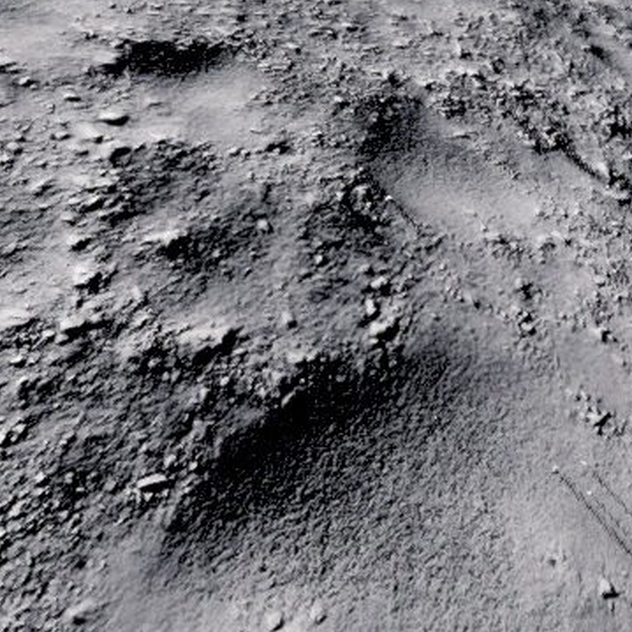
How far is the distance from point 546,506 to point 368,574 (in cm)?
64

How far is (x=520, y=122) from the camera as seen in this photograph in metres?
3.37

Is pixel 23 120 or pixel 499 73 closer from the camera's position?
pixel 23 120

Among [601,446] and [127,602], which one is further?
[601,446]

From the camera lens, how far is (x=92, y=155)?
80.9 inches

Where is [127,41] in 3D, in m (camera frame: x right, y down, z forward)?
(-0.92, -1.34, 2.57)

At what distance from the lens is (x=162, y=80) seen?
97.5 inches

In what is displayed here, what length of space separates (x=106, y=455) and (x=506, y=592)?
44.1 inches

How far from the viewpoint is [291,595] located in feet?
4.75

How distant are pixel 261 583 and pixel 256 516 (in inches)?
5.9

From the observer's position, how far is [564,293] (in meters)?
2.47

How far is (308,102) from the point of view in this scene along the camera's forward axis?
2747 millimetres

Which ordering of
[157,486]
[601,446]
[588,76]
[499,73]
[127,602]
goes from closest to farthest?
[127,602] < [157,486] < [601,446] < [499,73] < [588,76]

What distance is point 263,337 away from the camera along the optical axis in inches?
72.5

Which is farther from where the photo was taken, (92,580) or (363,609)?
(363,609)

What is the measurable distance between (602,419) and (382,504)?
0.97 metres

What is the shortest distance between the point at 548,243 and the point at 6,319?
2.27 metres

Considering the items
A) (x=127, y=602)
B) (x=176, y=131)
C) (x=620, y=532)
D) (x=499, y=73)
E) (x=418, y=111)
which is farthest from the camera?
(x=499, y=73)

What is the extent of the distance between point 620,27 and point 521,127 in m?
3.34

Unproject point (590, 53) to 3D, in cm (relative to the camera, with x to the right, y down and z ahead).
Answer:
(236, -227, 462)

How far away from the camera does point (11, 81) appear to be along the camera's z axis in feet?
7.04

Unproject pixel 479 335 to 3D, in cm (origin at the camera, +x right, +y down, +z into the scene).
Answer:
(61, 6, 216)

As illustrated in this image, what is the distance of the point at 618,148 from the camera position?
11.7 ft
